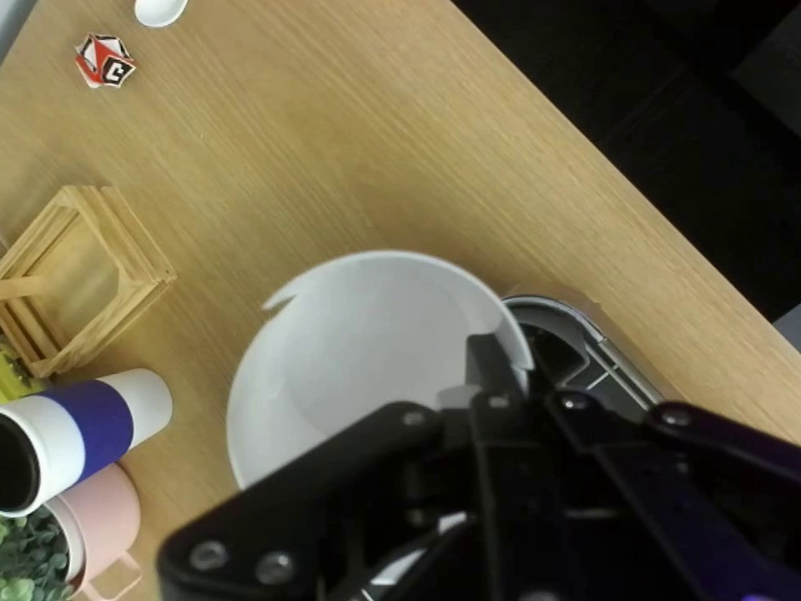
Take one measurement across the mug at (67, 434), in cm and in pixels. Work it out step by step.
True size ~ 7.9 cm
Opposite edges: (55, 387), (80, 481)
Apparent size = sqrt((80 - 55)**2 + (481 - 387)**2) = 97 px
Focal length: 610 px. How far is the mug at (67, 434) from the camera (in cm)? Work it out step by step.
Distance from the camera = focal length * true size / apparent size = 610 * 7.9 / 97 = 49.7 cm
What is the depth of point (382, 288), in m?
0.20
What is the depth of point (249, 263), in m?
0.55
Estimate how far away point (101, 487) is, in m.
0.59
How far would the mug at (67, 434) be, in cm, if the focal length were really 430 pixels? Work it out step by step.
Distance from the camera = focal length * true size / apparent size = 430 * 7.9 / 97 = 35.0 cm
